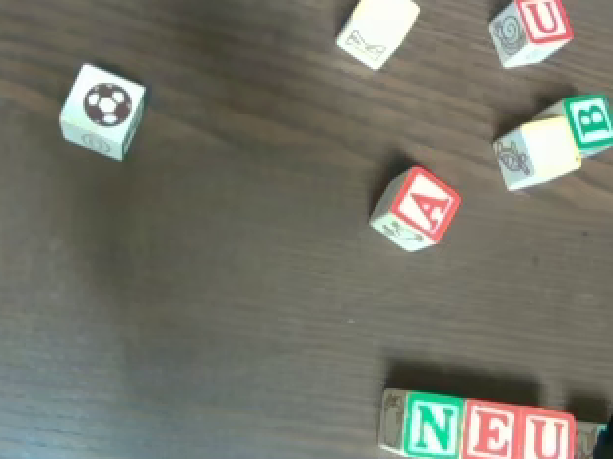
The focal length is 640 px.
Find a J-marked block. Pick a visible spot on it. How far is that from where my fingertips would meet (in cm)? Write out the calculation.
Where the fingertips would meet: at (276, 444), depth ≈ 9.5 cm
J-marked block: at (420, 203), depth ≈ 31.8 cm
Ahead = object depth - fingertip depth = 31.8 - 9.5 = 22.3 cm
Right of the fingertips ≈ 6.9 cm
Down from the fingertips ≈ -4.1 cm
Total distance = √(ahead² + right² + down²) = √(22.3² + 6.9² + (-4.1)²) = 23.7 cm
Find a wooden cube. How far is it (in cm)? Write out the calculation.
Location: (101, 117)
Edges: (88, 146), (117, 75)
Apparent size = √((117 - 88)² + (146 - 75)²) = 77 px
Real size ≈ 3.6 cm
Depth = focal length × real size / apparent size = 640 × 3.6 / 77 = 29.9 cm
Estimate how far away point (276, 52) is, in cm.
35.0
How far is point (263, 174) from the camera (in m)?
0.334
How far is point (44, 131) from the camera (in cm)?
31.2
